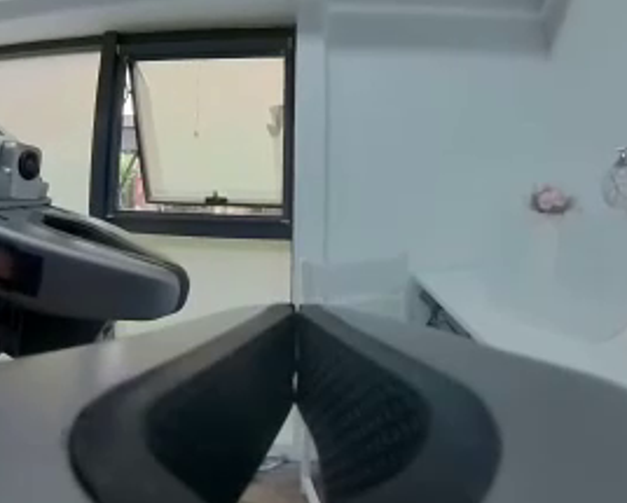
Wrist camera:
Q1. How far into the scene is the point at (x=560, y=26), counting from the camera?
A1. 1011 mm

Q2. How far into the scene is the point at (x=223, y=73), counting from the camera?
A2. 1486 mm

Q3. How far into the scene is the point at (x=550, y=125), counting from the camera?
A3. 1188 mm

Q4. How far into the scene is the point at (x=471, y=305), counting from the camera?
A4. 944 mm

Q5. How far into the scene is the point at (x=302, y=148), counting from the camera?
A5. 1176 mm

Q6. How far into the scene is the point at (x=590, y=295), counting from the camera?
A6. 835 mm

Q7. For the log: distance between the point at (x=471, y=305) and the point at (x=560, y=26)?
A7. 1091 mm

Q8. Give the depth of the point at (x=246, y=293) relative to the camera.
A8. 1547 mm

